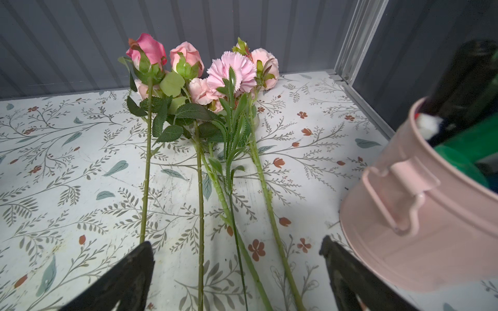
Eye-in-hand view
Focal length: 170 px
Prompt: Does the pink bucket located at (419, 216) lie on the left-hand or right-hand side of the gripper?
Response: Right.

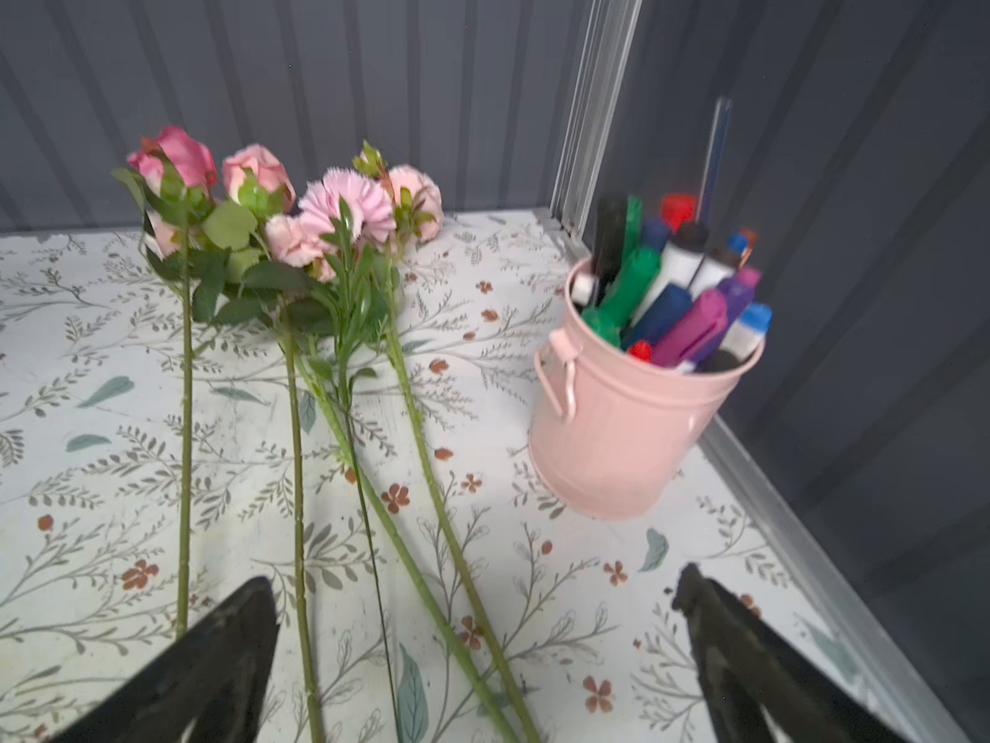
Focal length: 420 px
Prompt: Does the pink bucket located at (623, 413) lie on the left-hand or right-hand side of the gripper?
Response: Right.

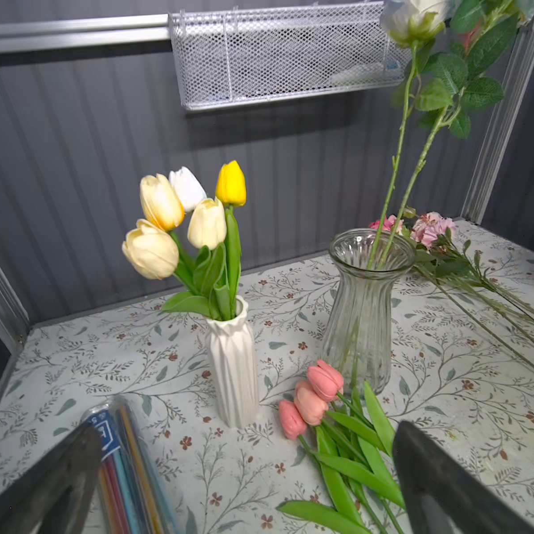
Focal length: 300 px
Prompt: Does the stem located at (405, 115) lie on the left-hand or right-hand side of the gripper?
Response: Right.

